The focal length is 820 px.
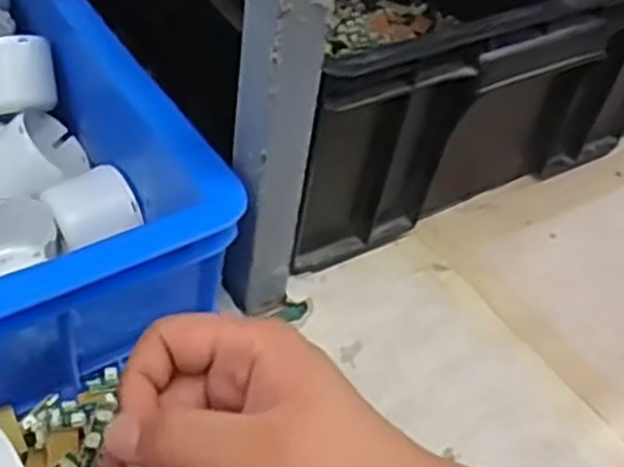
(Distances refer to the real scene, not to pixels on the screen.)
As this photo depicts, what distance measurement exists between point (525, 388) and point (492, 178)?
177 mm

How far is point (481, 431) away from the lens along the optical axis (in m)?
0.479

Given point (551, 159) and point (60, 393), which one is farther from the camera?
point (551, 159)

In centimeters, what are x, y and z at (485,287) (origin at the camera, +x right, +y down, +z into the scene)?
(11.6, 3.6, 55.5)

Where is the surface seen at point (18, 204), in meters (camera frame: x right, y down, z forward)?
(-0.181, -0.018, 0.498)

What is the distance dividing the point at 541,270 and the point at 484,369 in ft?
0.332

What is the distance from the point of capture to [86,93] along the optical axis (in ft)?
1.718

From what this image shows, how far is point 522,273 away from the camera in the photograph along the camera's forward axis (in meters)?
0.567

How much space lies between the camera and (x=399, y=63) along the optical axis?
446 mm

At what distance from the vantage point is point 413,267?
0.565m

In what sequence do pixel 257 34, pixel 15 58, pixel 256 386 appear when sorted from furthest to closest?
pixel 15 58, pixel 257 34, pixel 256 386

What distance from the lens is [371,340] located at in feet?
1.676

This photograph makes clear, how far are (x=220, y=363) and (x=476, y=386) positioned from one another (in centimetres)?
21.3

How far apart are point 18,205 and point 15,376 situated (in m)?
0.113

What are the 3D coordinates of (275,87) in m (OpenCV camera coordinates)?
(-0.017, -0.069, 0.382)

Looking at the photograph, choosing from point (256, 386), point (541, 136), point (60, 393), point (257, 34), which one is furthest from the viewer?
point (541, 136)

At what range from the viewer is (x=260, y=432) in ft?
0.994

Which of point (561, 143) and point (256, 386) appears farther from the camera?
point (561, 143)

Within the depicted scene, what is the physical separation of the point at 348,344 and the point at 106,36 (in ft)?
0.782

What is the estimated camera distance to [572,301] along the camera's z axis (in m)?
0.560

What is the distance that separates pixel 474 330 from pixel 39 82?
32.4cm

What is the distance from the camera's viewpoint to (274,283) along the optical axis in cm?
50.6

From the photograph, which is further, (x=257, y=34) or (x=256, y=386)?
(x=257, y=34)
